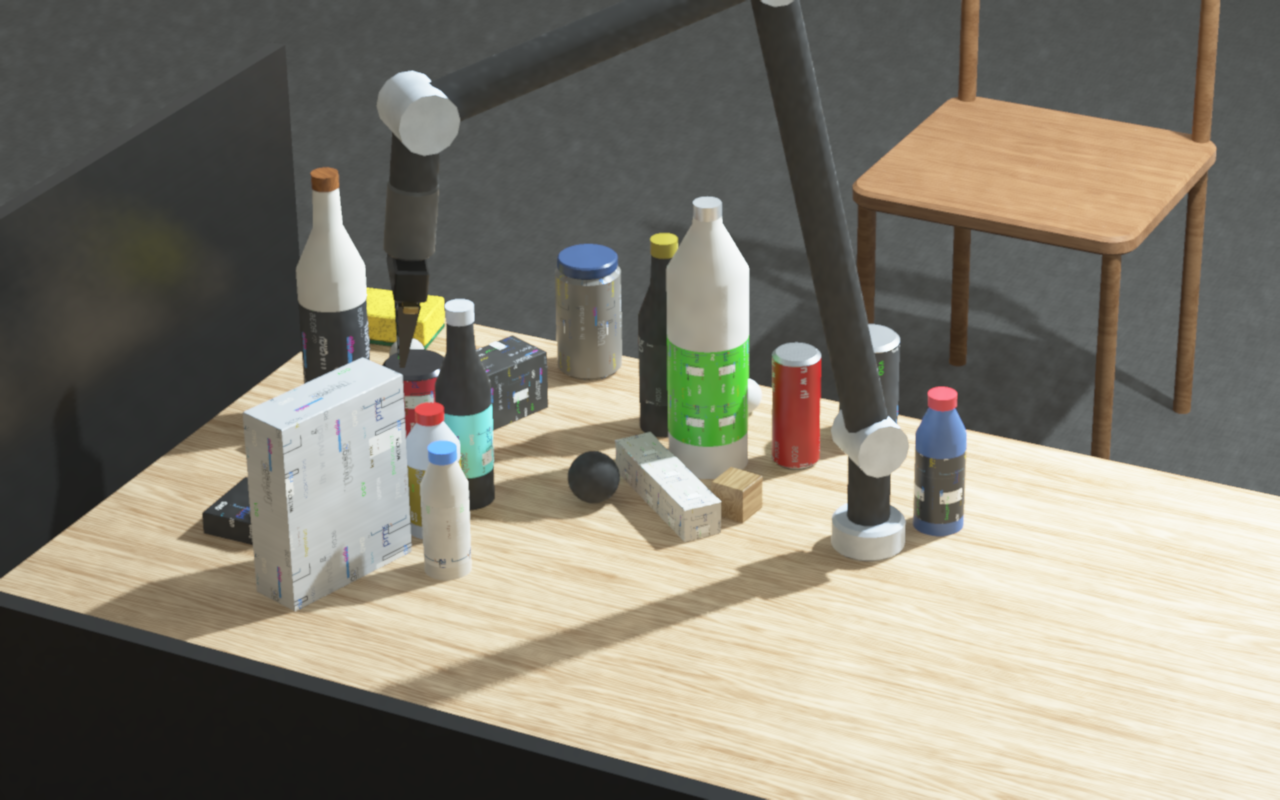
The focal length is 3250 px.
Prompt: Estimate the camera's range to pixel (918, 398).
Response: 5.2m

Prompt: i need the depth for the bottle seen at (940, 467)
Response: 3.4m

Prompt: What distance is the box seen at (328, 483) from the camera at?
Response: 3.3m

Prompt: Depth of pixel (611, 240) from the viewer?
Response: 5.7m

Prompt: Compute the depth of pixel (441, 559) in camera coordinates.
Response: 3.4m

